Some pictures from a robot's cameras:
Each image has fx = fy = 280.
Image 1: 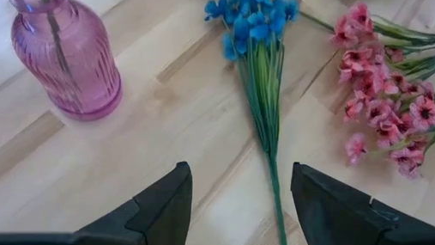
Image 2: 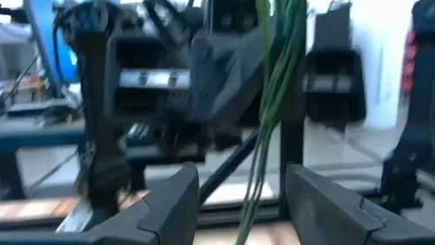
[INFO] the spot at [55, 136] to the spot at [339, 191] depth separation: 694 mm.
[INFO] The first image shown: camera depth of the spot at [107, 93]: 247 mm.
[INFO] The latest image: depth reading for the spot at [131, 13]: 380 mm.
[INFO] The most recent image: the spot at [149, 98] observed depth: 195 mm.
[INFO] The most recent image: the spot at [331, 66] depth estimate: 220 mm.
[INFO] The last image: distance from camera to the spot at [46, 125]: 813 mm.
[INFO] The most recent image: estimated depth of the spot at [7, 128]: 806 mm.
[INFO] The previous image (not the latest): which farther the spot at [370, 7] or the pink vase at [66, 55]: The spot at [370, 7].
